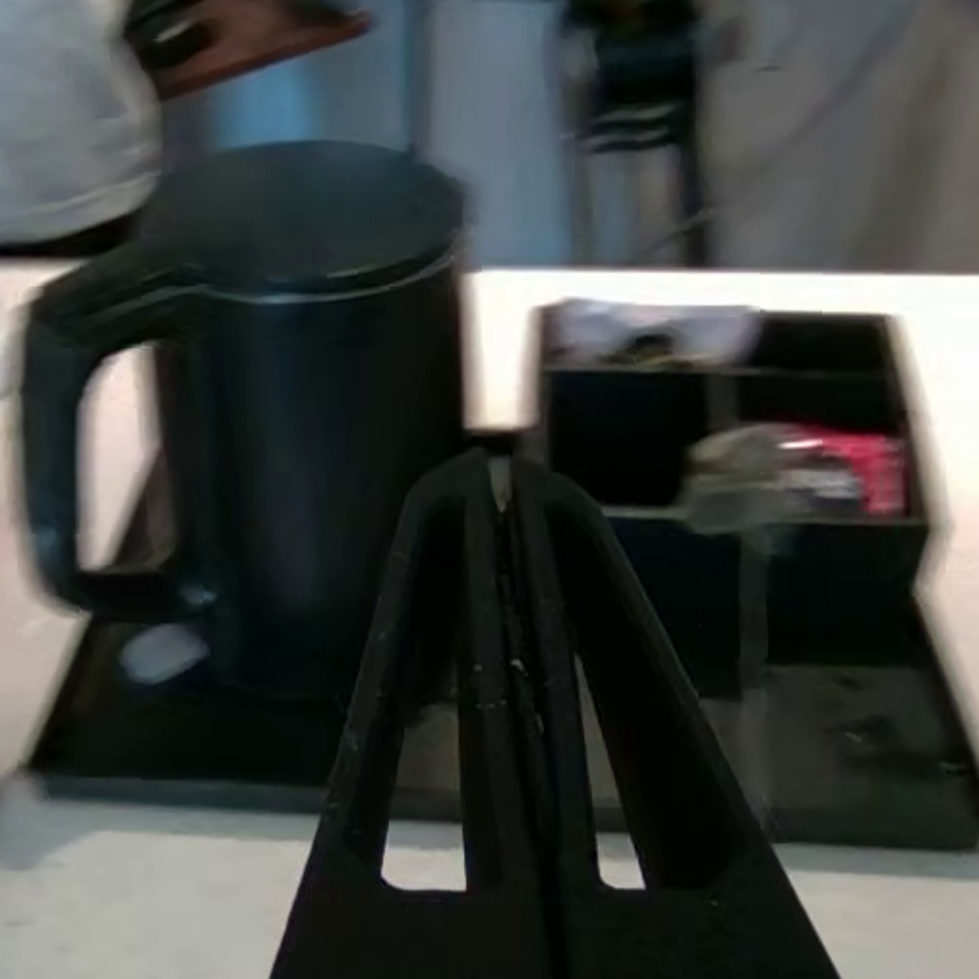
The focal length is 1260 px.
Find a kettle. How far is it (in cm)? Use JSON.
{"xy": [314, 416], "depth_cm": 43.6}
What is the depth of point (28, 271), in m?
0.824
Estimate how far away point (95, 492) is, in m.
0.631
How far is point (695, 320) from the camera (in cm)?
57.1
